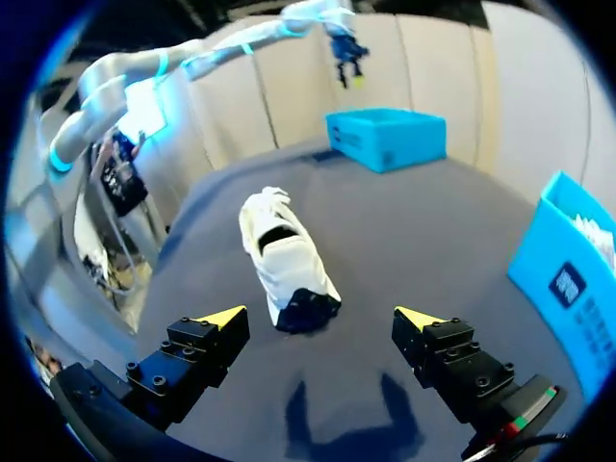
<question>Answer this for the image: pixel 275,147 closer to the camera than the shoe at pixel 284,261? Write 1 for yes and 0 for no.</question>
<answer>0</answer>
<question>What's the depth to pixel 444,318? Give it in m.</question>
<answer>about 0.207 metres</answer>
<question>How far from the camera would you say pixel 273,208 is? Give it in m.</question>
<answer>about 0.282 metres</answer>
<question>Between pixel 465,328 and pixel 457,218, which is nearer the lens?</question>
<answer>pixel 465,328</answer>
